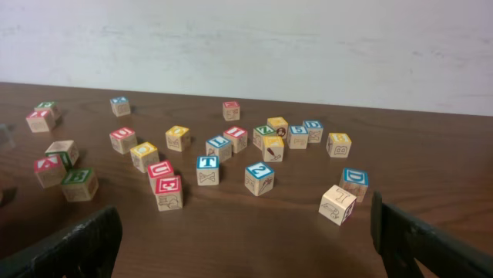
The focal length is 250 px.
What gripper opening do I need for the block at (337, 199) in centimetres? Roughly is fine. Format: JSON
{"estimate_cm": 4}
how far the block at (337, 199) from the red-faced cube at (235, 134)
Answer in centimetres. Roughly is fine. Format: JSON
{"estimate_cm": 19}
